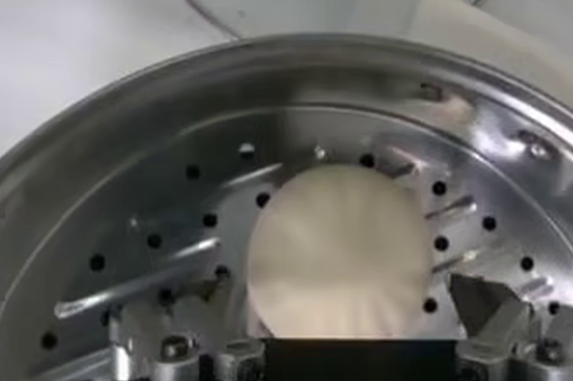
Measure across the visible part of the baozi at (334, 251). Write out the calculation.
True size ~ 7.3 cm
Edge pixels: (248, 251), (433, 251)
Apparent size = 433 - 248 = 185 px
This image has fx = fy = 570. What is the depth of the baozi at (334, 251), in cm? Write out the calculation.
Depth = focal length * true size / apparent size = 570 * 7.3 / 185 = 22.5 cm
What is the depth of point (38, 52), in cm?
40.5
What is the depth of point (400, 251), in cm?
21.5
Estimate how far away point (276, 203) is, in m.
0.22
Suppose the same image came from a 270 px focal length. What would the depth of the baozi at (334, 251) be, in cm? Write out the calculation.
Depth = focal length * true size / apparent size = 270 * 7.3 / 185 = 10.7 cm
